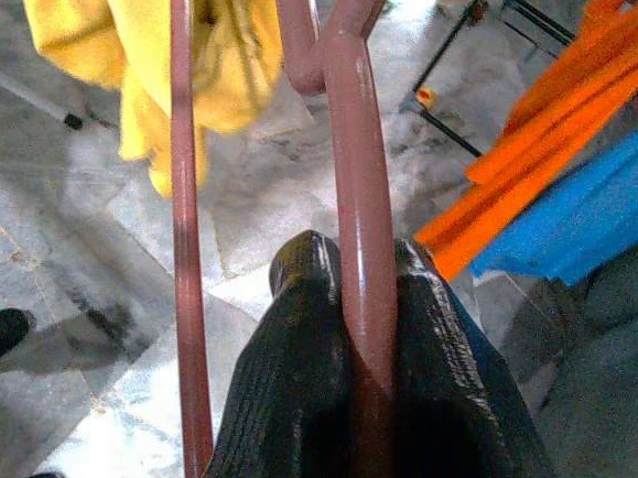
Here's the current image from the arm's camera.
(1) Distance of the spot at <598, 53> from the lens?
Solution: 52.9 centimetres.
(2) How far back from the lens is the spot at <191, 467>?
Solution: 11.6 centimetres.
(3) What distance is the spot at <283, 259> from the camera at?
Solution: 8.0 centimetres.
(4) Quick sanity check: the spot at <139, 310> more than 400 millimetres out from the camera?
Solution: Yep.
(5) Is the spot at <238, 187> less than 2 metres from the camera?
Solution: Yep.
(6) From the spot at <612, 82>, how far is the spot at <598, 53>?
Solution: 8.3 centimetres.
